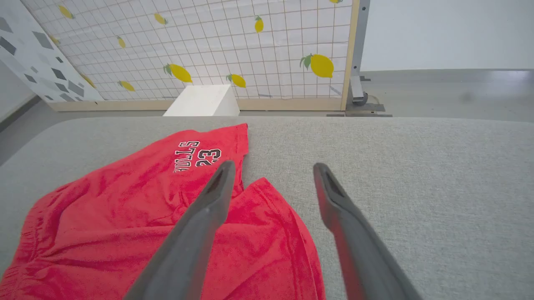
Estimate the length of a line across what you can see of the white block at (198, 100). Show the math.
Physical size ≈ 25.4 cm
Edges: (174, 100), (235, 100)
Apparent size = 235 - 174 = 61 px
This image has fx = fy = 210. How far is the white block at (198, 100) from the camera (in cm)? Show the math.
Distance = focal length · physical size / apparent size = 210 · 25.4 / 61 = 87.4 cm
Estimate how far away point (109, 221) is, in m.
0.226
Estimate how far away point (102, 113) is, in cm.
121.1
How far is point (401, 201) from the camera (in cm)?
20.9
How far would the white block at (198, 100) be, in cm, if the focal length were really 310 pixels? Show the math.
Distance = focal length · physical size / apparent size = 310 · 25.4 / 61 = 129.1 cm
